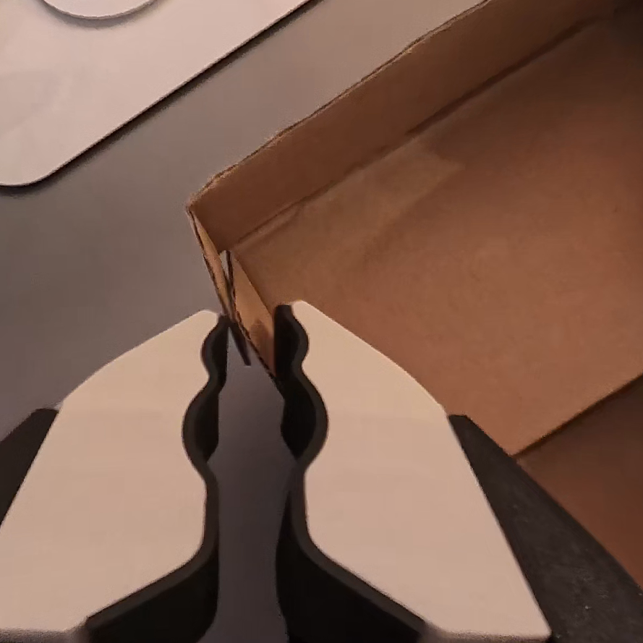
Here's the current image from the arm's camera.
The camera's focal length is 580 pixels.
Q: Tell me the distance between the camera and point x=500, y=309.
A: 17.7cm
Q: Need to know the nearer one: point x=1, y=520 or point x=348, y=205.
A: point x=1, y=520
Q: whats closer to the camera point x=340, y=3 or point x=364, y=137
A: point x=364, y=137
Q: Estimate the real-world distance between point x=422, y=220 and point x=500, y=309.
A: 3.5cm
Q: I want the one farther from the camera, point x=422, y=220 or point x=335, y=627.
A: point x=422, y=220
